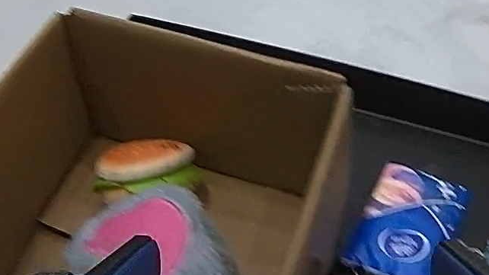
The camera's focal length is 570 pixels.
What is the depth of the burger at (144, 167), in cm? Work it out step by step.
Actual span: about 4.5 cm
Edge pixels: (96, 175), (192, 161)
Span in the image = sqrt((192 - 96)^2 + (175 - 161)^2) = 97 px
Depth = focal length * actual span / span in the image = 570 * 4.5 / 97 = 26.4 cm
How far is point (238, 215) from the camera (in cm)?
27.2
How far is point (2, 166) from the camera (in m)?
0.226
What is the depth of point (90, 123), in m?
0.295
